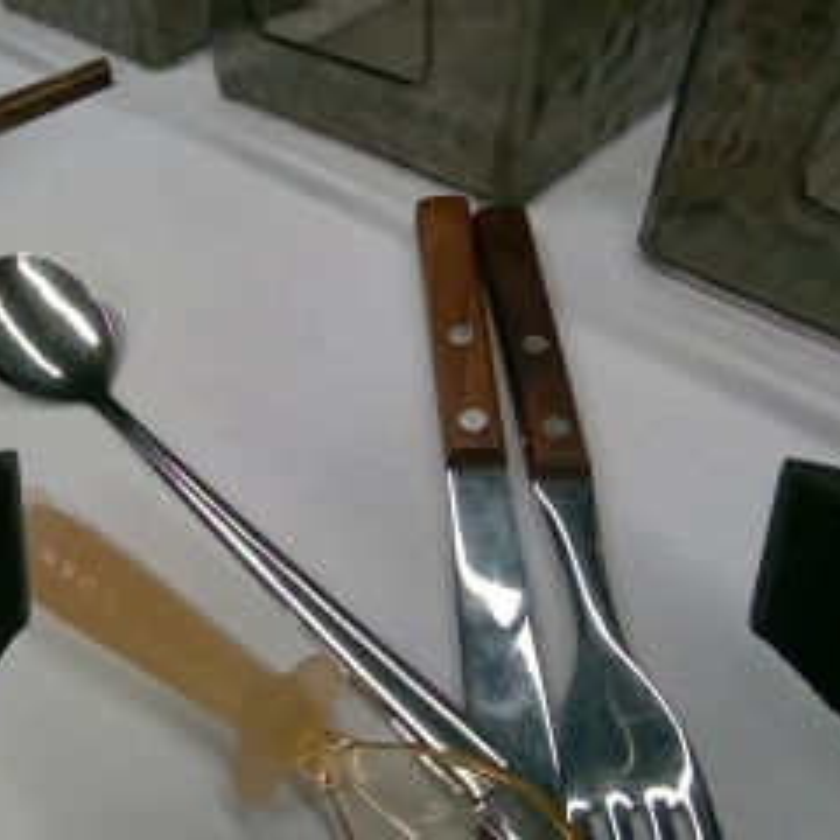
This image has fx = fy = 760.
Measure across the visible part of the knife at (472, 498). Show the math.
Real size ≈ 1.3 cm
Endpoints: (448, 502), (510, 492)
Size in pixels = √((510 − 448)² + (502 − 492)²) = 63 px
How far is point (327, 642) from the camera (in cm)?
14.7
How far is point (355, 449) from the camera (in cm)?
17.9
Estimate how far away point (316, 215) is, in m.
0.244
